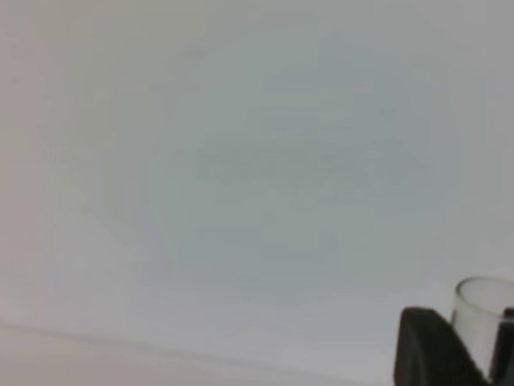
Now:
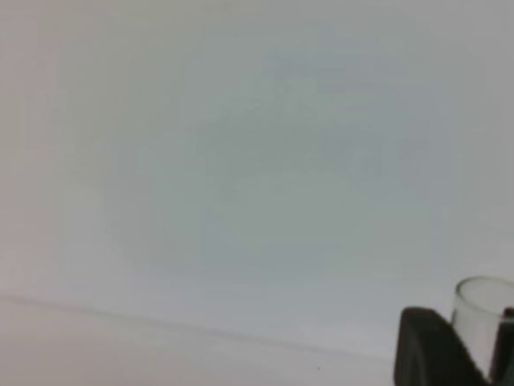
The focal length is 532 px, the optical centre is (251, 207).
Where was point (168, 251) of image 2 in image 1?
[149, 281]
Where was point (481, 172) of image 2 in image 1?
[437, 195]
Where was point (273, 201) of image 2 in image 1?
[241, 230]
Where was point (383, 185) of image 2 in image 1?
[344, 211]
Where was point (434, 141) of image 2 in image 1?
[388, 167]
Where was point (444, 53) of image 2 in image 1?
[387, 82]
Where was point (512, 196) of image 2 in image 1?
[471, 217]
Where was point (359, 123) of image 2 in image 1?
[314, 152]
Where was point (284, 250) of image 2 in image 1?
[257, 277]
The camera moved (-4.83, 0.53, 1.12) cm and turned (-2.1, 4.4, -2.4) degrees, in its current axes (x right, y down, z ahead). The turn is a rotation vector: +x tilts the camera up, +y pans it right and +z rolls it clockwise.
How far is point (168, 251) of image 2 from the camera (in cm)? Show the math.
Match in image 1: (149, 281)
Lens distortion: small
Corrected for the turn = (149, 281) rotated by (2.1, -4.4, 2.4) degrees = (104, 257)
Disparity in x = 104 − 168 = -64 px
Pixels from centre = 104 − 251 = -147 px
Depth = (focal length × move right − pixels from centre × move ahead) ÷ disparity = (532 × (-4.83) − (-147) × 1.12) ÷ (-64) = (-2569.56 − (-164.64)) ÷ (-64) = -2404.92 ÷ (-64) = 37.6 cm
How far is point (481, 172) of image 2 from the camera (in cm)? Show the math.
Match in image 1: (437, 195)
Lens distortion: small
Corrected for the turn = (437, 195) rotated by (2.1, -4.4, 2.4) degrees = (393, 183)
Disparity in x = 393 − 481 = -88 px
Pixels from centre = 393 − 251 = 142 px
Depth = (focal length × move right − pixels from centre × move ahead) ÷ disparity = (532 × (-4.83) − 142 × 1.12) ÷ (-88) = (-2569.56 − 159.04) ÷ (-88) = -2728.6 ÷ (-88) = 31.0 cm
